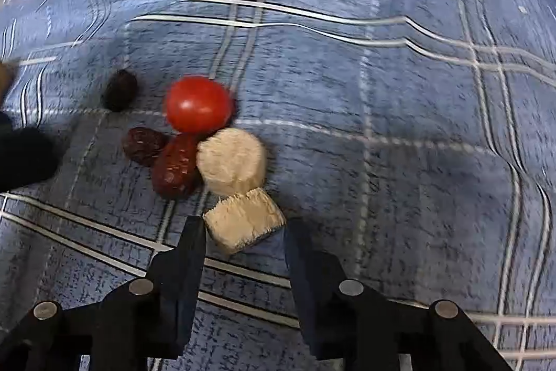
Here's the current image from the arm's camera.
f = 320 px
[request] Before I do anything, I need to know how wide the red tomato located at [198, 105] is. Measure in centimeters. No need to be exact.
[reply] around 3 cm
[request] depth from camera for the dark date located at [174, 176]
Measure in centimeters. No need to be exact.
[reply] around 14 cm
